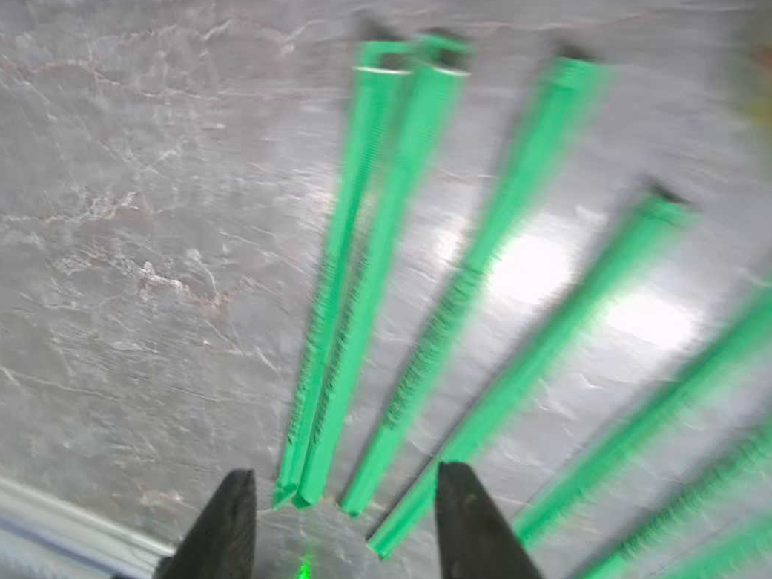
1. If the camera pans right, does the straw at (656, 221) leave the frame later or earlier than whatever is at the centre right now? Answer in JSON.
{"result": "later"}
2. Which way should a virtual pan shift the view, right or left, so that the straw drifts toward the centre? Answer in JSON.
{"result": "right"}
